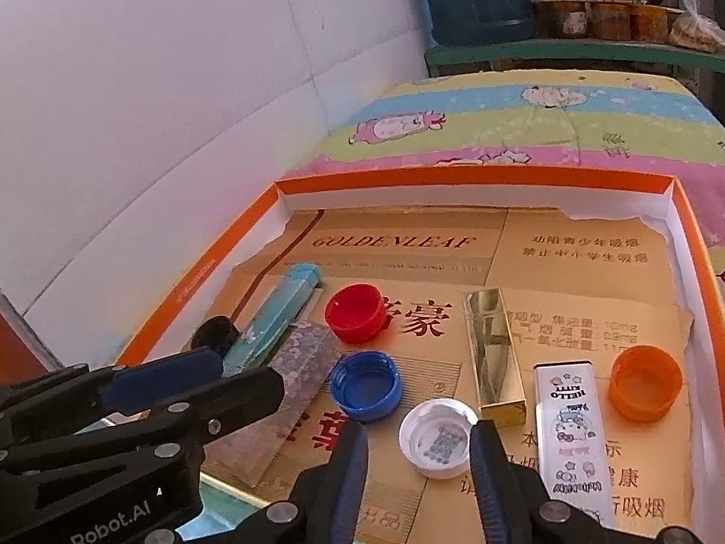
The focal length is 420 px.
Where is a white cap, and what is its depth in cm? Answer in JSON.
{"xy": [438, 437], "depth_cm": 15.7}
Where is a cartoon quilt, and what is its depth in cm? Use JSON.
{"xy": [548, 125], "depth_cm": 37.7}
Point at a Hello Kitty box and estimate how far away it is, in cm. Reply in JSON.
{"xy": [570, 433], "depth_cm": 13.9}
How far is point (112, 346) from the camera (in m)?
0.26
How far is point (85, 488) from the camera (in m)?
0.06
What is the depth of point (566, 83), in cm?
49.8
